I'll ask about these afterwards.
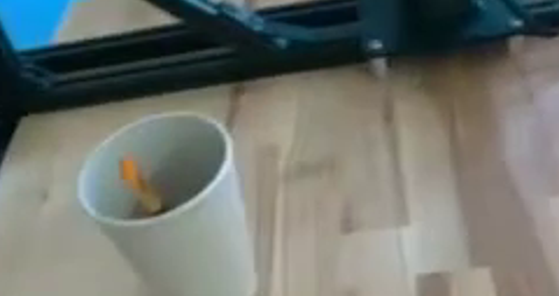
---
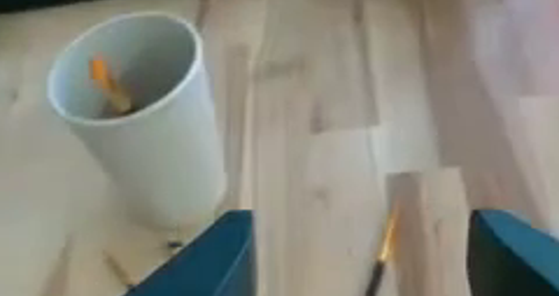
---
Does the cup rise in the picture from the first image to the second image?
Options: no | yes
yes
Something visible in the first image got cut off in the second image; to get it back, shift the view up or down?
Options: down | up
up
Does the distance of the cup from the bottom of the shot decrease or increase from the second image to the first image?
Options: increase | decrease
decrease
